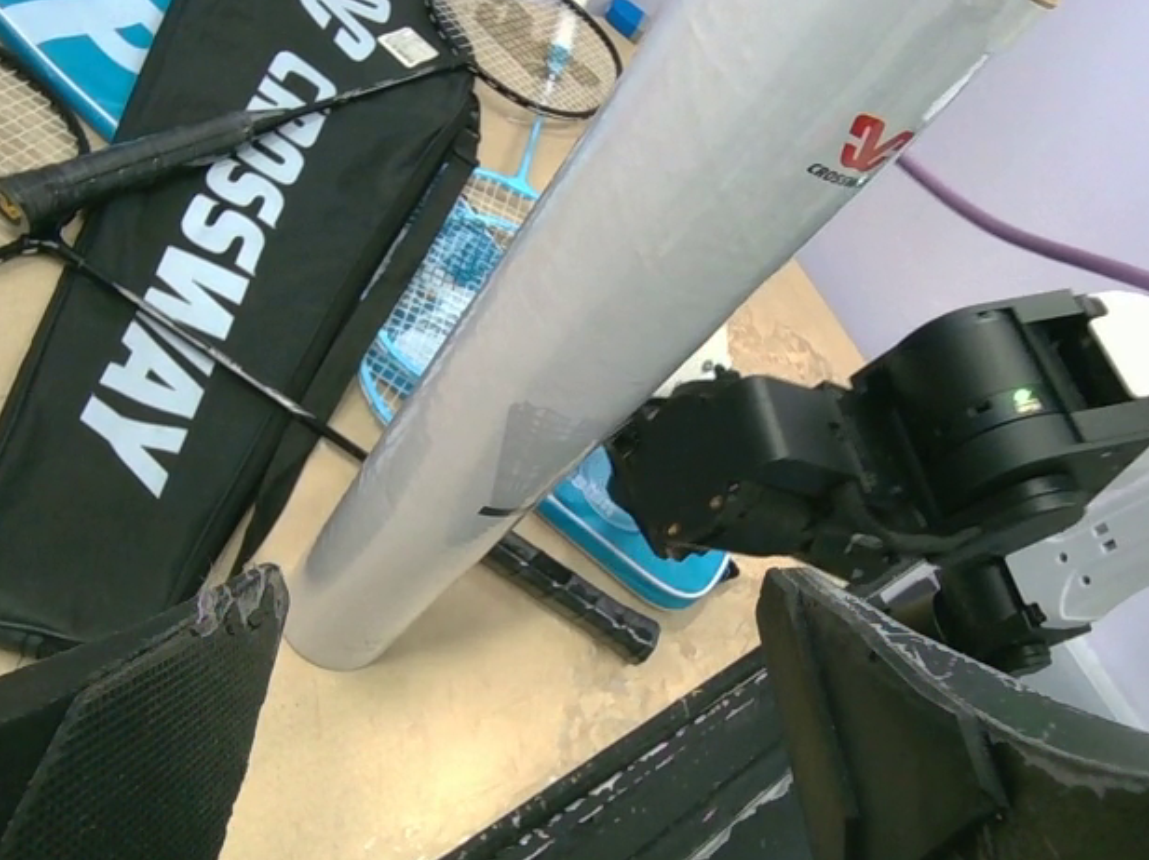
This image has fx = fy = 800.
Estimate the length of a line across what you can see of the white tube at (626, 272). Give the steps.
Real size: about 5.7 cm
Edges: (547, 191), (697, 345)
Size in the image = sqrt((697 - 547)^2 + (345 - 191)^2) = 215 px
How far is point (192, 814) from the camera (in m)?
0.112
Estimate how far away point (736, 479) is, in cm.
26.7
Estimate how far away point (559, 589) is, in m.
0.482
